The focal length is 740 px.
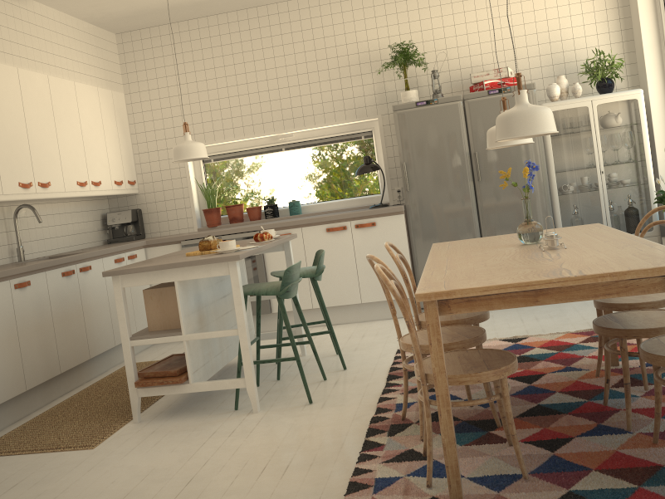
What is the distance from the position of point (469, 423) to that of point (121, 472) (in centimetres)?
159

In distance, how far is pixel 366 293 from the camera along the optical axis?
6167 millimetres

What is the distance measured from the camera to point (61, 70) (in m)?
5.82

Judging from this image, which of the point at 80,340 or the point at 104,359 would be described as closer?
the point at 80,340

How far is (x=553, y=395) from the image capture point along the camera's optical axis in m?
3.59

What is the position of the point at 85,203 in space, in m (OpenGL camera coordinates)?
(-2.24, 0.42, -6.63)

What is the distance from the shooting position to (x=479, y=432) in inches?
126

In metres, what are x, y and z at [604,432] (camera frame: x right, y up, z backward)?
(1.09, -0.73, -3.02)

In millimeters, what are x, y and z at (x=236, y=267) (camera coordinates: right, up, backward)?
(-515, -97, -3932)

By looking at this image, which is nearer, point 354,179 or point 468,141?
point 468,141

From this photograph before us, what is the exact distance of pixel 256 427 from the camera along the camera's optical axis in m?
3.75

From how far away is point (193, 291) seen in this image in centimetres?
423

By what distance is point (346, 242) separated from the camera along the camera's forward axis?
6.15 metres

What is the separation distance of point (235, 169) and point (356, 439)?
4.11 m

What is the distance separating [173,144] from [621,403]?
4815 mm

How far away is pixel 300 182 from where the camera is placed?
6913 millimetres

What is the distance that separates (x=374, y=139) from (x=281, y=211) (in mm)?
1104

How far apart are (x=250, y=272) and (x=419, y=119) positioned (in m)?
1.91

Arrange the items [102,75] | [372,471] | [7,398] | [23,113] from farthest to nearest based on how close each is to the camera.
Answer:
[102,75], [23,113], [7,398], [372,471]

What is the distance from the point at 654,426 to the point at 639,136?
3.56 meters

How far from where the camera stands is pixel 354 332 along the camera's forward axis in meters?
5.86

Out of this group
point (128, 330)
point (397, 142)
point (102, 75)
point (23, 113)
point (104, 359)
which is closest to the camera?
point (128, 330)
